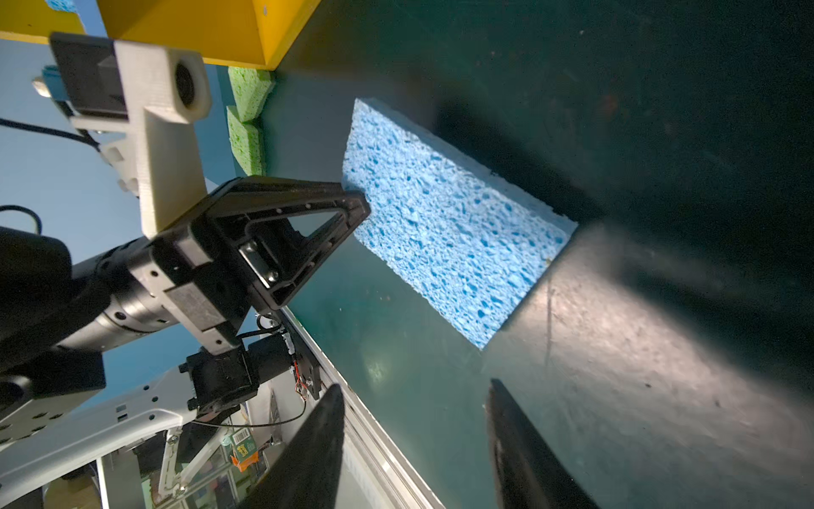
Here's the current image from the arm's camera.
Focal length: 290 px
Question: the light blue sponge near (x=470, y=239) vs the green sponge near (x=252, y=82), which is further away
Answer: green sponge

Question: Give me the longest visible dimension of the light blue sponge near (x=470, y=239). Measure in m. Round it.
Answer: 0.12

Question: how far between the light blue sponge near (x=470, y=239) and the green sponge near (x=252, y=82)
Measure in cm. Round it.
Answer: 33

